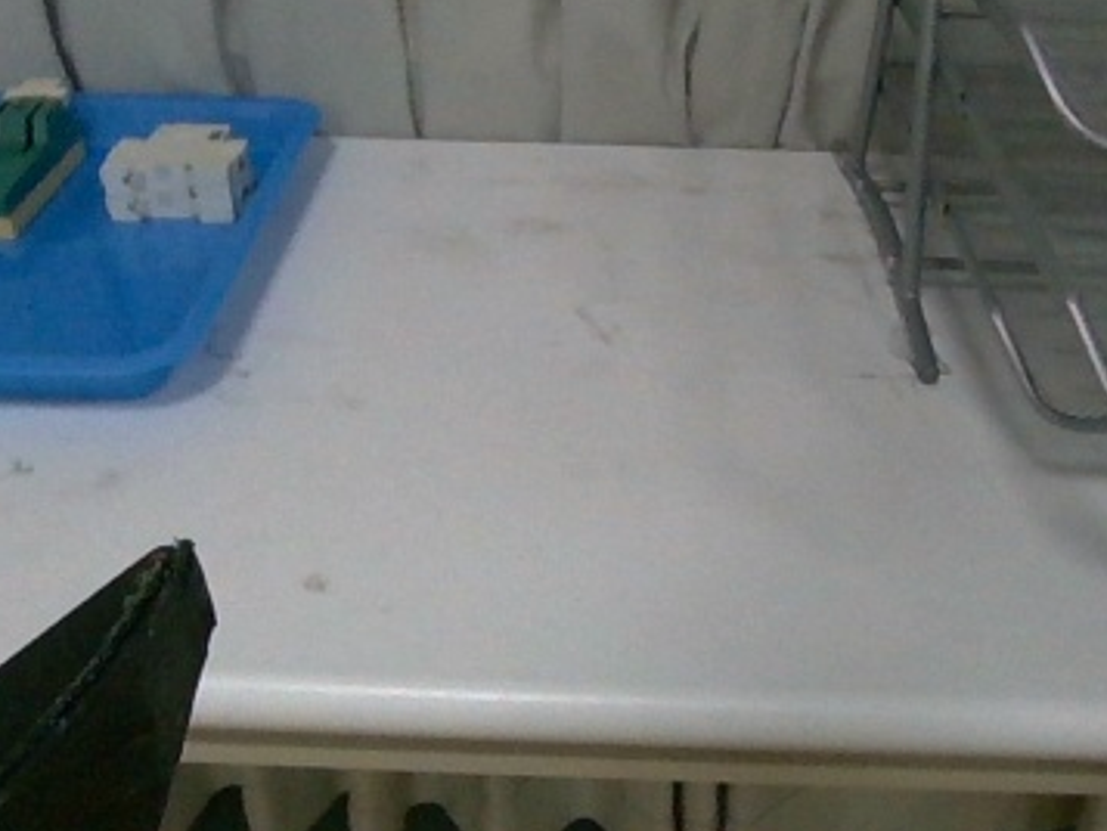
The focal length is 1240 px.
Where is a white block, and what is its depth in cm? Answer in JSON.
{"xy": [181, 178], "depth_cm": 70.0}
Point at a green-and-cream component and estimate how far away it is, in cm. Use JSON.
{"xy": [7, 156], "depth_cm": 73.7}
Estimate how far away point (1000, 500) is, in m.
0.513
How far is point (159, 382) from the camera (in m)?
0.560
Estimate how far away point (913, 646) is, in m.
0.445
